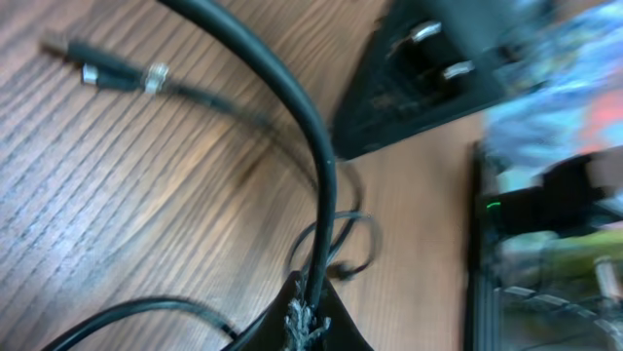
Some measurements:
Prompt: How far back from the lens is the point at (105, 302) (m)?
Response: 0.159 m from the camera.

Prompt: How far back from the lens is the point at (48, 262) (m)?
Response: 0.149 m from the camera.

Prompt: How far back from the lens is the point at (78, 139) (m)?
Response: 0.171 m from the camera.

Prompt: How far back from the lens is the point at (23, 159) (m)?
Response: 0.153 m from the camera.

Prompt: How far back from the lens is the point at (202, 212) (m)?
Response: 0.207 m from the camera.

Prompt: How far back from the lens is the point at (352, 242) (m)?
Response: 0.294 m from the camera.

